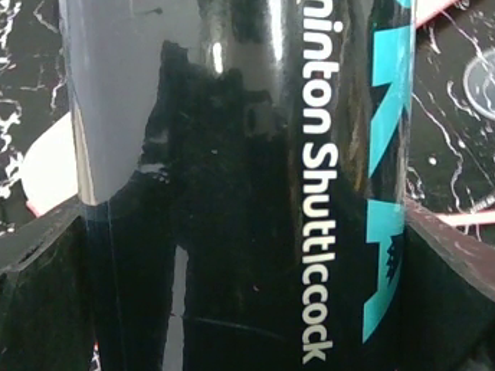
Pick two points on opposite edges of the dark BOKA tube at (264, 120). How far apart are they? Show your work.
Real size ≈ 5.9 cm
Edges: (74, 120), (406, 120)
Size in pixels = 406 - 74 = 332 px
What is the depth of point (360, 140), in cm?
9.2
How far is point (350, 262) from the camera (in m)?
0.10
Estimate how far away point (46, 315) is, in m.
0.10
